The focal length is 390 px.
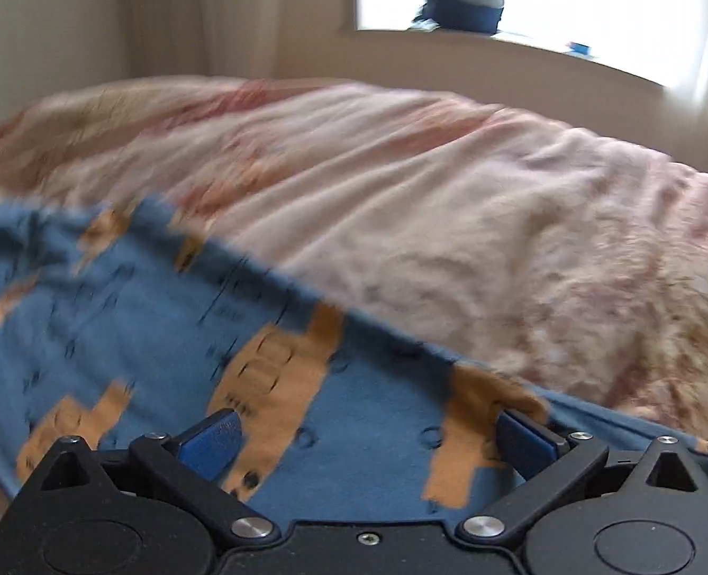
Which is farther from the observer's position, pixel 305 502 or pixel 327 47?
pixel 327 47

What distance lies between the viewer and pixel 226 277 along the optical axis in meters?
0.21

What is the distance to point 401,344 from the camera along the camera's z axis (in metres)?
0.17

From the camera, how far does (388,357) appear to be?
0.565 feet

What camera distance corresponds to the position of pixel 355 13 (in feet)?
4.52

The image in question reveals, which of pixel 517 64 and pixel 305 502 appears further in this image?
pixel 517 64

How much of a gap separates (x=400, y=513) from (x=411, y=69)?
1647 millimetres

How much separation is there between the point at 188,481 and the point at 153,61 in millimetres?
2349

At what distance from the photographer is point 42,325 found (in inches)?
7.75

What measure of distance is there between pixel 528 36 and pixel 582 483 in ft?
6.32

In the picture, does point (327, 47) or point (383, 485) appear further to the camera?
point (327, 47)

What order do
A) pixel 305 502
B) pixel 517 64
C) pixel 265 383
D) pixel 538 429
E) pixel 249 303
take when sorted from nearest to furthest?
pixel 538 429 → pixel 305 502 → pixel 265 383 → pixel 249 303 → pixel 517 64

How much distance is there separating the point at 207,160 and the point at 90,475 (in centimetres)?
31.3

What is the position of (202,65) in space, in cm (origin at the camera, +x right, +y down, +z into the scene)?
(-76.5, -113.3, 168.3)

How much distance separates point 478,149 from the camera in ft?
1.01

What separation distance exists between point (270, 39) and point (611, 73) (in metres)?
1.42

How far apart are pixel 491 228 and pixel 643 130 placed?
1.46 m

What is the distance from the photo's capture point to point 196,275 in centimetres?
21.5

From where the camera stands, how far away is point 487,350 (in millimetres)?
179

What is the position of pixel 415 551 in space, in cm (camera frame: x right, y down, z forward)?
(0.9, 3.9, 4.9)

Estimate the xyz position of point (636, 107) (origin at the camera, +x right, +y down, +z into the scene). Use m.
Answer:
(1.040, -0.703, 1.099)

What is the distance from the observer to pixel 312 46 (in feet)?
5.00

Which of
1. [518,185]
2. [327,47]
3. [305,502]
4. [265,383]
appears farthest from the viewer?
[327,47]
